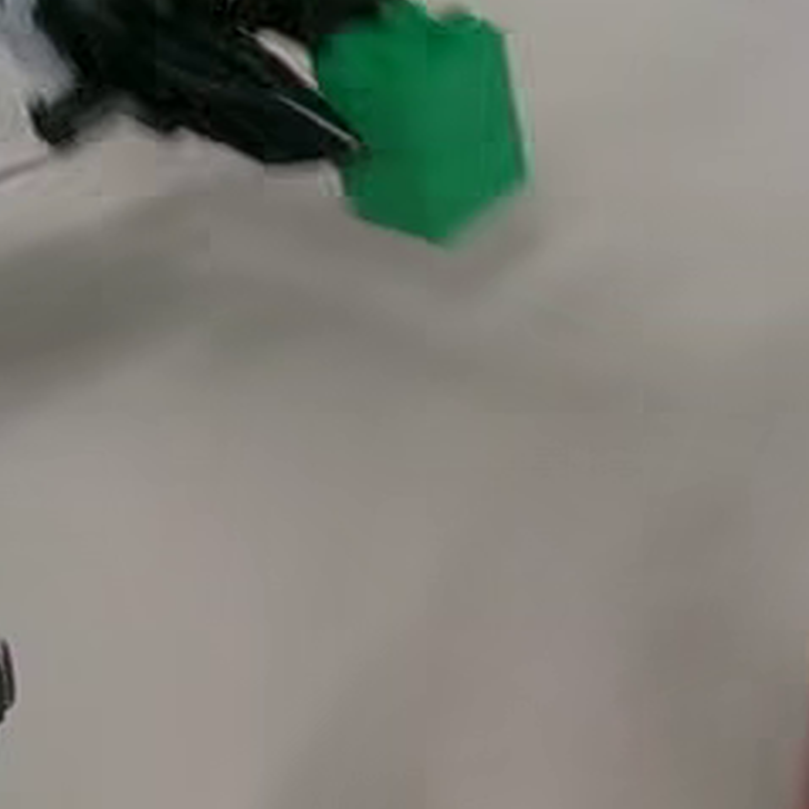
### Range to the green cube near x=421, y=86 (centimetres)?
The green cube near x=421, y=86 sits about 34.9 cm away.

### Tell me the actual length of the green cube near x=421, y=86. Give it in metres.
Somewhere around 0.063 m.

